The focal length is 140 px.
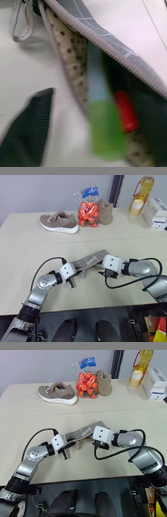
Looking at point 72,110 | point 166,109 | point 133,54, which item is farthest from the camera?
point 72,110

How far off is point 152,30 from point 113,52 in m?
0.233

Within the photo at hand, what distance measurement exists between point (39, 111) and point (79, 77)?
0.208ft

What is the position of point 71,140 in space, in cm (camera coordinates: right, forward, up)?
(-1.0, 12.1, -5.0)

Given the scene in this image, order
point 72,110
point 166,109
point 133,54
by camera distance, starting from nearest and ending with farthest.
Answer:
point 166,109 → point 133,54 → point 72,110

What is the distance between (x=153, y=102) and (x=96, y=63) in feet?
0.197

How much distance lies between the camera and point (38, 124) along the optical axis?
6.8cm

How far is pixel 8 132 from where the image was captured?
2.46 inches

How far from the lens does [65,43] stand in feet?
0.392

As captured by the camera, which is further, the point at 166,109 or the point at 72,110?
the point at 72,110

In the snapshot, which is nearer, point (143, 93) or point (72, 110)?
point (143, 93)

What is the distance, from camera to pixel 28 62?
0.454 feet

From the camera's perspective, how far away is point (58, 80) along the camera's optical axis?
0.142m

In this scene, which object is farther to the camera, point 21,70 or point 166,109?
point 21,70

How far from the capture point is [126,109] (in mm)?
92

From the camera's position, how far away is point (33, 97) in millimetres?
80

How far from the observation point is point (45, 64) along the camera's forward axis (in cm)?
14.4

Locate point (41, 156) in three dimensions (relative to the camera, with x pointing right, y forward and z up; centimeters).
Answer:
(-2.3, 7.4, -4.0)

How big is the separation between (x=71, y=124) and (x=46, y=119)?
0.162 feet

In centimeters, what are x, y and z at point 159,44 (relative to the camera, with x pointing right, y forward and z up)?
(14.6, 26.7, 7.5)

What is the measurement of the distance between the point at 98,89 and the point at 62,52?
0.046 metres

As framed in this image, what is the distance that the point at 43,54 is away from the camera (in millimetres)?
146
